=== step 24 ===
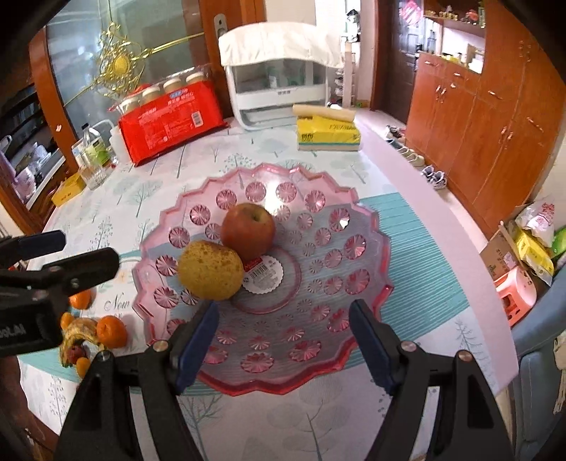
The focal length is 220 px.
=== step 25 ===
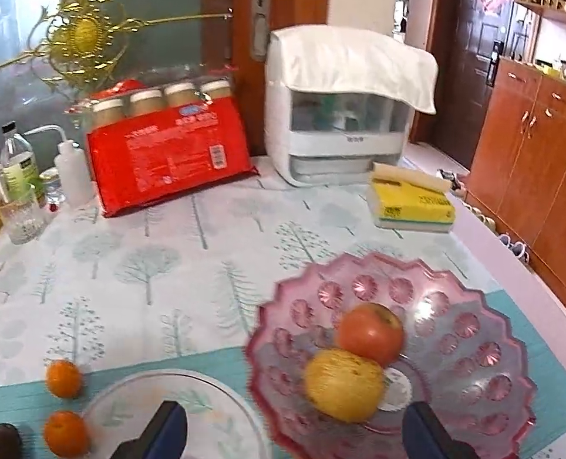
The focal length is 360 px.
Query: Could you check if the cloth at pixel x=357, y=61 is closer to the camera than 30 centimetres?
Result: no
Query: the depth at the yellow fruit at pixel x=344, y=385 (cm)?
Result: approximately 26.5 centimetres
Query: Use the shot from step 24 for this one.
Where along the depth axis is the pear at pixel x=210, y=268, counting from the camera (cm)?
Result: approximately 20.2 centimetres
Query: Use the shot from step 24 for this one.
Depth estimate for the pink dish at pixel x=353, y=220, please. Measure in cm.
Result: approximately 24.1 centimetres
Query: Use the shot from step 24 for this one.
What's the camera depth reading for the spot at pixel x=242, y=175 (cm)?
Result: approximately 29.5 centimetres
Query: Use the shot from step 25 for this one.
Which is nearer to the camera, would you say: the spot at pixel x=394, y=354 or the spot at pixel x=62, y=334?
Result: the spot at pixel x=394, y=354
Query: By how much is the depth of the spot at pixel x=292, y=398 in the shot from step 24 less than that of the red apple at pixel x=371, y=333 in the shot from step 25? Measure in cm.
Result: 14.2 centimetres
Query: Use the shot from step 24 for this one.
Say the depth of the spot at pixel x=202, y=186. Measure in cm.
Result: approximately 28.3 centimetres
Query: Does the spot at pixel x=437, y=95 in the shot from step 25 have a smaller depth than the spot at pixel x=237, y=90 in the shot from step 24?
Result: no
